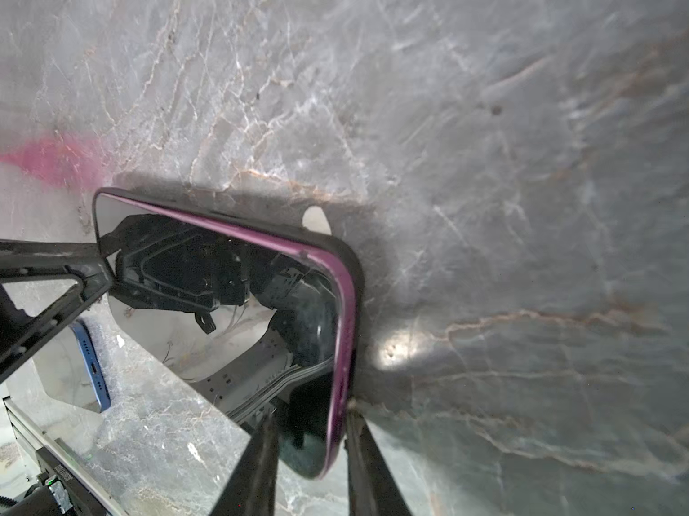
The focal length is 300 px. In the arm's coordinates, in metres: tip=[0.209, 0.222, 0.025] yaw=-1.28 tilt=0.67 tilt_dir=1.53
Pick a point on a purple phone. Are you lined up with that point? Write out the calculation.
Purple phone: pixel (233, 296)
Spot straight below the gripper: (312, 424)
Offset right in the image ≈ -0.035 m
Offset up in the image ≈ 0.032 m
Image right, in the arm's axes = (cos(yaw), sin(yaw)) = (cos(-1.28), sin(-1.28)) = (0.287, -0.958)
Image up, in the arm's axes = (-sin(yaw), cos(yaw)) = (0.958, 0.287)
Move = offset right · image right + offset up · image up = -0.035 · (0.287, -0.958) + 0.032 · (0.958, 0.287) = (0.021, 0.043) m
New position = tip + move = (0.209, 0.222) + (0.021, 0.043) = (0.230, 0.265) m
Length of the move = √(0.021² + 0.043²) = 0.048 m
Lined up (within 0.02 m)? 0.048 ≥ 0.02, so no
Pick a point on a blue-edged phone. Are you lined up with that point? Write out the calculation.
Blue-edged phone: pixel (86, 391)
Spot straight below the gripper: (312, 424)
Offset right in the image ≈ -0.220 m
Offset up in the image ≈ -0.087 m (measured in the arm's xy plane; from this camera angle, the point appears above the landing spot)
Image right, in the arm's axes = (cos(yaw), sin(yaw)) = (cos(-1.28), sin(-1.28)) = (0.287, -0.958)
Image up, in the arm's axes = (-sin(yaw), cos(yaw)) = (0.958, 0.287)
Move = offset right · image right + offset up · image up = -0.220 · (0.287, -0.958) + (-0.087) · (0.958, 0.287) = (-0.146, 0.186) m
New position = tip + move = (0.209, 0.222) + (-0.146, 0.186) = (0.063, 0.408) m
Length of the move = √((-0.146)² + 0.186²) = 0.236 m
Lined up (within 0.02 m)? 0.236 ≥ 0.02, so no
